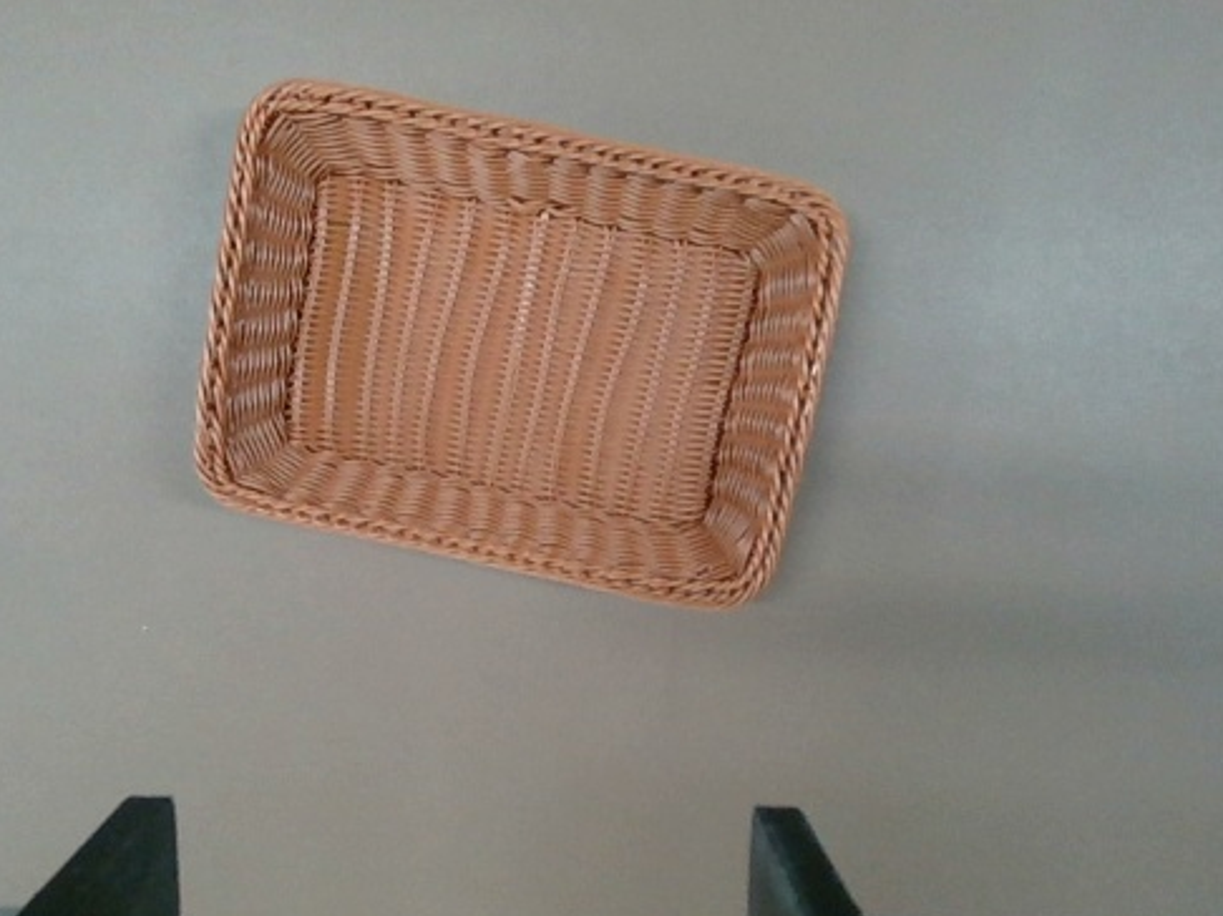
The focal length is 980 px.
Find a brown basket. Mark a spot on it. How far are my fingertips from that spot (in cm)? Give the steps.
Where the fingertips would meet: at (465, 860), depth ≈ 16.4 cm
Brown basket: at (509, 343), depth ≈ 60.8 cm
Ahead = object depth - fingertip depth = 60.8 - 16.4 = 44.4 cm
Right of the fingertips ≈ 0.0 cm
Down from the fingertips ≈ -15.4 cm
Straight-line distance = sqrt(ahead^2 + right^2 + down^2) = sqrt(44.4^2 + 0.0^2 + (-15.4)^2) = 47.0 cm
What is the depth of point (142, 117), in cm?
59.6
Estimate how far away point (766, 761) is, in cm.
64.0
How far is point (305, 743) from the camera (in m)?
0.65
